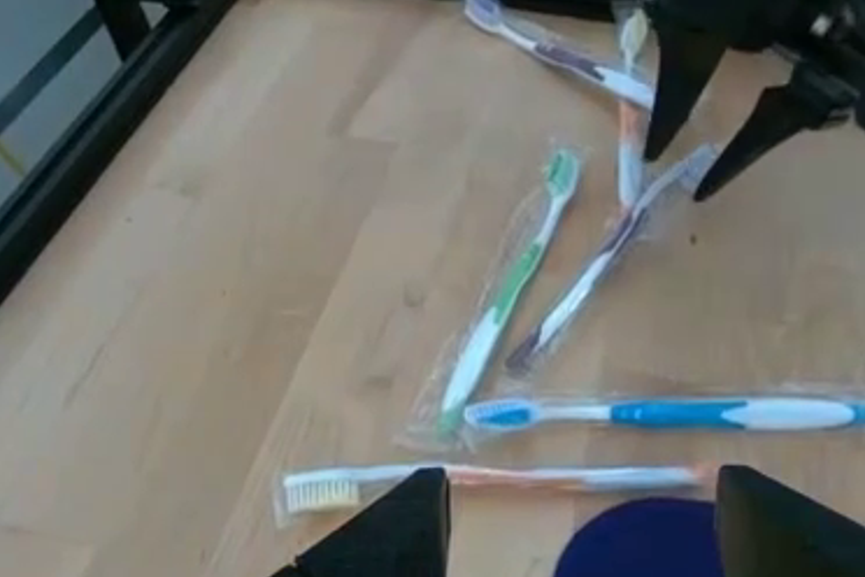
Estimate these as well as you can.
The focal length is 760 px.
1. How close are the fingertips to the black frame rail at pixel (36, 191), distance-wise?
around 0.400 m
